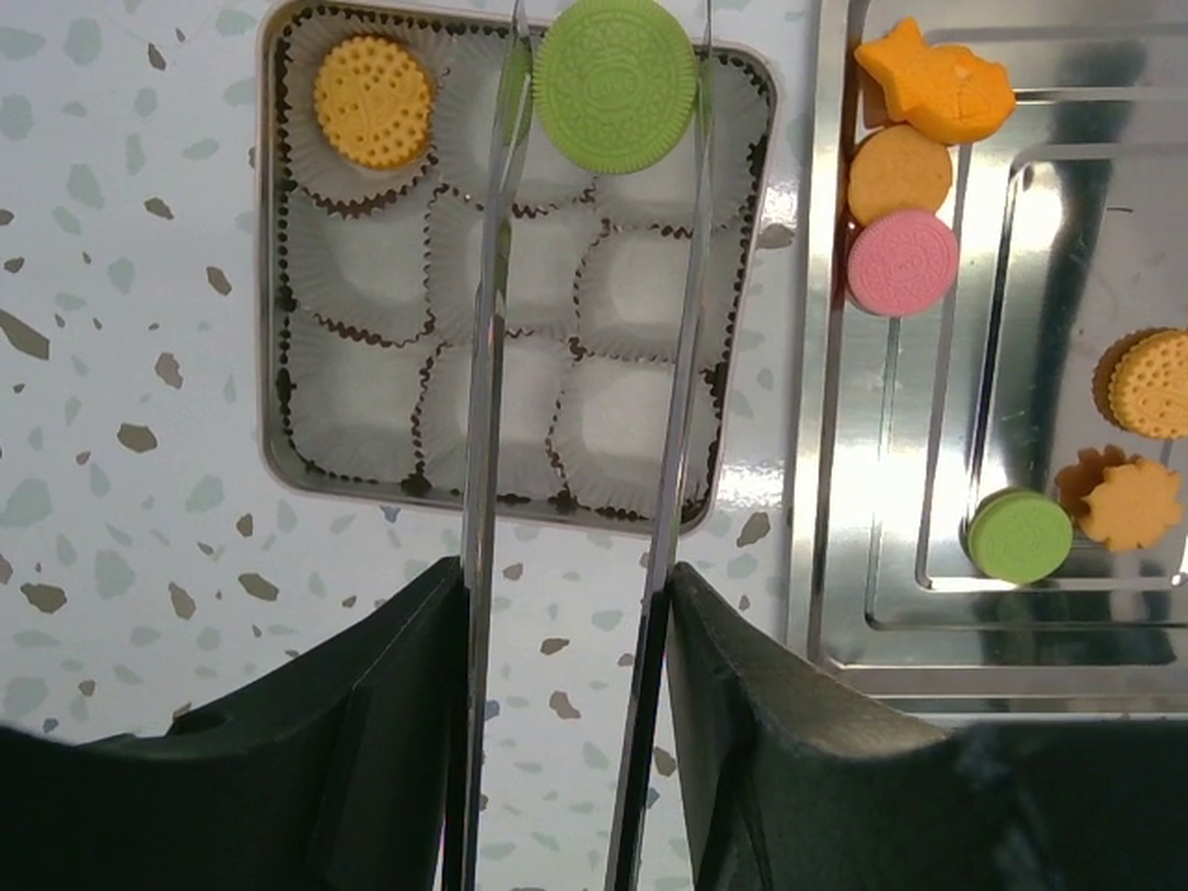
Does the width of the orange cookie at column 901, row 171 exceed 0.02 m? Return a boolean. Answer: True
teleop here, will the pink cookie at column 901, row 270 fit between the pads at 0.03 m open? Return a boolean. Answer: False
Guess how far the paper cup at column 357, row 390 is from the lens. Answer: About 0.326 m.
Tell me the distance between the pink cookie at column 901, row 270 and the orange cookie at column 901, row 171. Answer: About 0.039 m.
